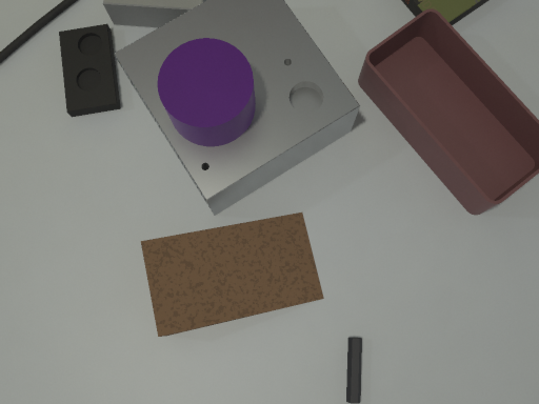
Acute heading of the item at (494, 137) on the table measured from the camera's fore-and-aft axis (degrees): 35
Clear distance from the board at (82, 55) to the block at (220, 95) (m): 0.010
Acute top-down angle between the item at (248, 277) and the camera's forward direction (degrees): 79
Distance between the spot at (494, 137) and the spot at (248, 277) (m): 0.193
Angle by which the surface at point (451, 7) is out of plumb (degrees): 90
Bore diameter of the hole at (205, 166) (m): 0.005
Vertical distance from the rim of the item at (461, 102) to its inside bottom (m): 0.033
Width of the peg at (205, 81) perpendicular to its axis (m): 0.053
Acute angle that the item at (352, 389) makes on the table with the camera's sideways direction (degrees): 86
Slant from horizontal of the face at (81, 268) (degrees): 0
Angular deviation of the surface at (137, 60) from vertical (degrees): 90
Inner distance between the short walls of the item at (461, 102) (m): 0.123
